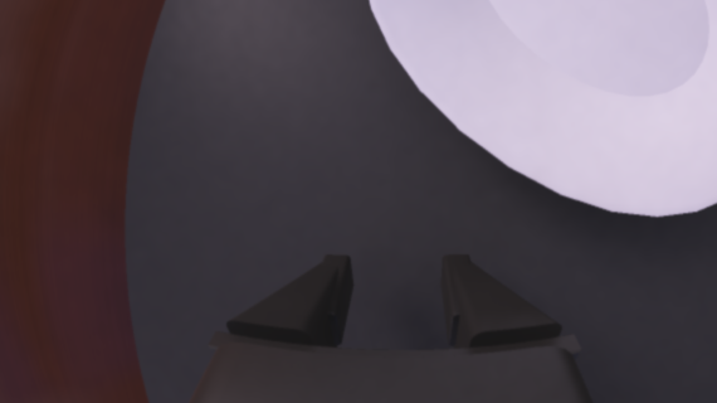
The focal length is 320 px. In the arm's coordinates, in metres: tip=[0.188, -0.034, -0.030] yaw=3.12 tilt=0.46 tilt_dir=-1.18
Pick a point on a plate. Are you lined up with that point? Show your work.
Plate: pixel (585, 28)
Where the gripper would land: (404, 263)
Error right in the picture ~ 0.078 m
Error up in the picture ~ 0.093 m
Picture right, in the arm's axes = (cos(yaw), sin(yaw)) = (cos(3.12), sin(3.12)) = (-1.000, 0.022)
Picture up, in the arm's axes = (-sin(yaw), cos(yaw)) = (-0.022, -1.000)
Move = error right * picture right + error up * picture up = 0.078 * (-1.000, 0.022) + 0.093 * (-0.022, -1.000) = (-0.080, -0.091) m
Target = tip + move = (0.188, -0.034) + (-0.080, -0.091) = (0.108, -0.125) m
Distance to move = sqrt((-0.080)**2 + (-0.091)**2) = 0.121 m
Lined up (within 0.02 m)? 0.121 >= 0.02, so no
